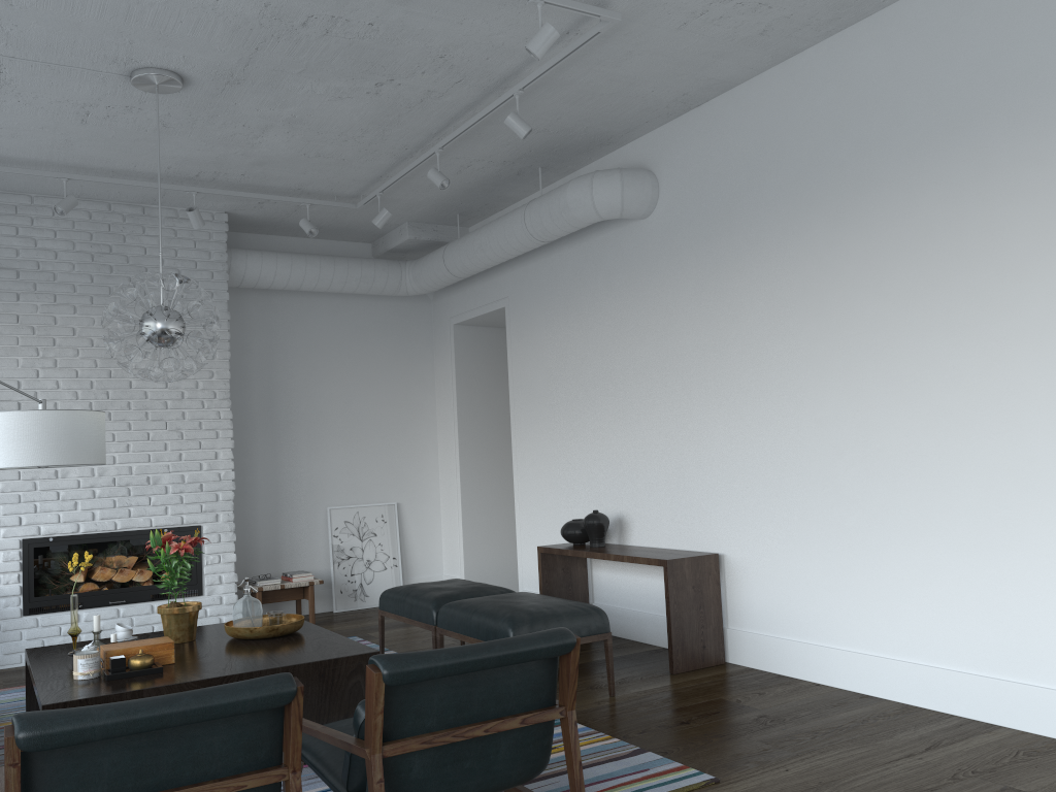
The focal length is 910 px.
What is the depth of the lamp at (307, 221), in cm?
665.3
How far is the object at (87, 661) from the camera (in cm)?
375.4
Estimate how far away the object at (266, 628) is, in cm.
454.1
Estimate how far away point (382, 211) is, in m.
6.45
